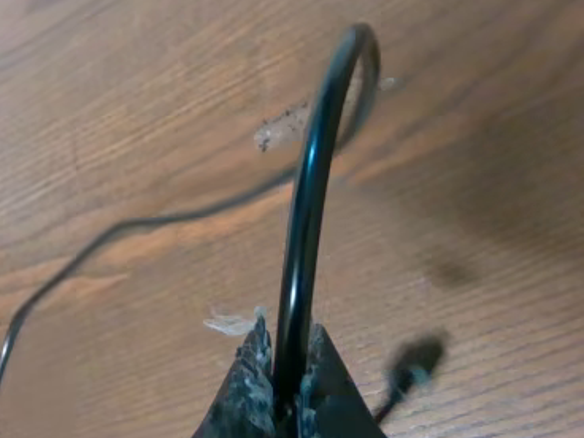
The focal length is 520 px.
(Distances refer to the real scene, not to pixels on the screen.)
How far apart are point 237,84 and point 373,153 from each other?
0.09 metres

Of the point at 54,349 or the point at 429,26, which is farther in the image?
the point at 54,349

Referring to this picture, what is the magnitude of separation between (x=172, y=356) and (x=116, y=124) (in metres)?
0.15

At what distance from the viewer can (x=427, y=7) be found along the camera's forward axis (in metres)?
0.26

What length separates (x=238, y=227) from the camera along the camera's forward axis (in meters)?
0.28

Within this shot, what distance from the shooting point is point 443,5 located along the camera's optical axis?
0.838ft

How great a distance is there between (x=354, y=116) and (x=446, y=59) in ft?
0.17

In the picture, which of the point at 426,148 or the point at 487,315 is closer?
the point at 487,315

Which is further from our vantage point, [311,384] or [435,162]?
[435,162]

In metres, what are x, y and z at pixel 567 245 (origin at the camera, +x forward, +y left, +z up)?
(0.214, -0.112, -0.010)

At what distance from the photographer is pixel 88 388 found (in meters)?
0.29

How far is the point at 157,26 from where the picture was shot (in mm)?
330

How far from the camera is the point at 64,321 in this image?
309 mm

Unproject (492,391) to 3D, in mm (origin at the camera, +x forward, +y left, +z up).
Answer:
(214, -81, -70)

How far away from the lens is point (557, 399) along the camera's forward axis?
0.20m

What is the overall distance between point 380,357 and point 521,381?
5.7 cm

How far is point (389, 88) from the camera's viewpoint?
0.26 metres
